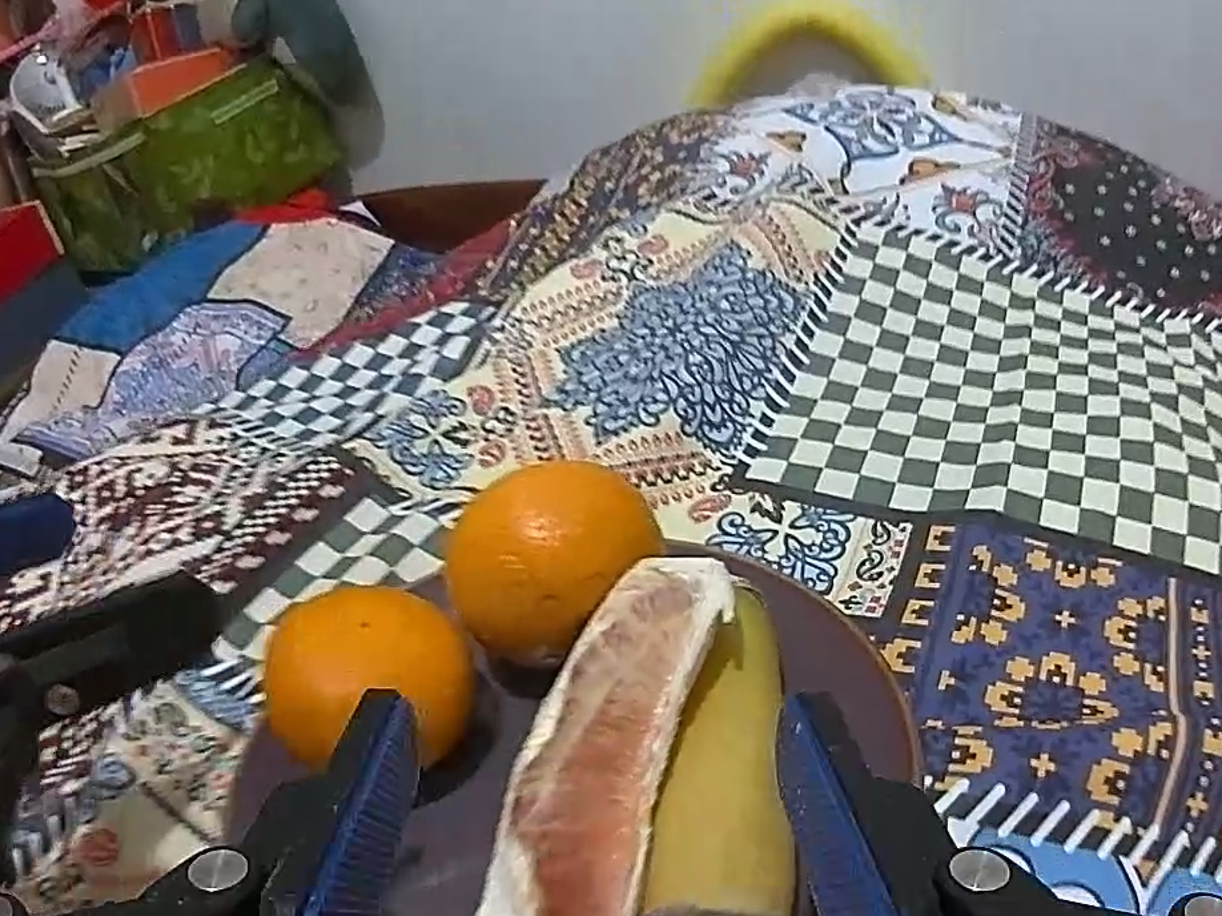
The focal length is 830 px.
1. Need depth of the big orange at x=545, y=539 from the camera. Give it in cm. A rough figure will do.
It's about 23 centimeters away.
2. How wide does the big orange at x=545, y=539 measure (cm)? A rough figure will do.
Looks like 6 centimeters.
